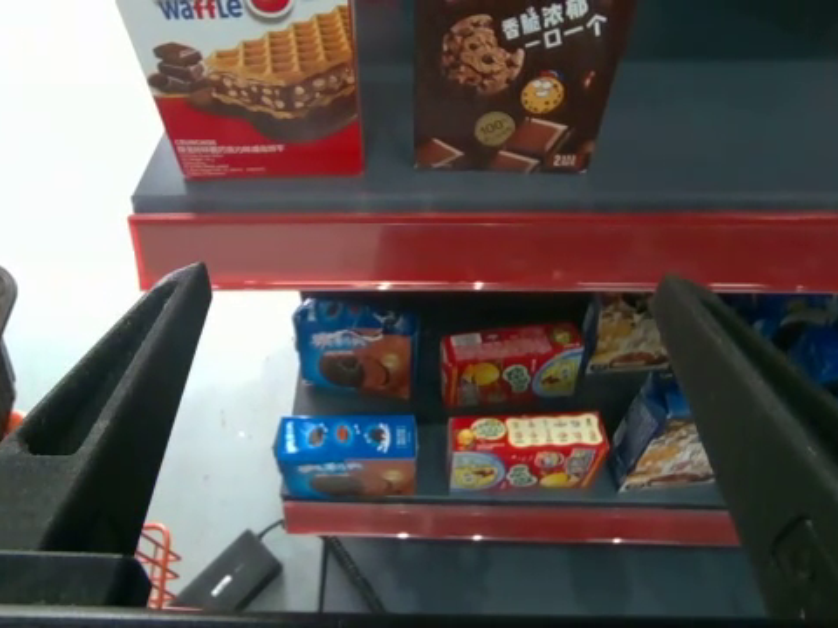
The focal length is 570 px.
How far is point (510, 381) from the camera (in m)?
0.60
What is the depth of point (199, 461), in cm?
116.1
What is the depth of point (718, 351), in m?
0.10
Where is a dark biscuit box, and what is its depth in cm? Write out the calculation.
Pixel: (515, 54)
Edges: (416, 86), (610, 86)
Span in the image = 610 − 416 = 194 px
Physical span ≈ 8.1 cm
Depth = focal length × physical span ÷ span in the image = 570 × 8.1 ÷ 194 = 23.8 cm
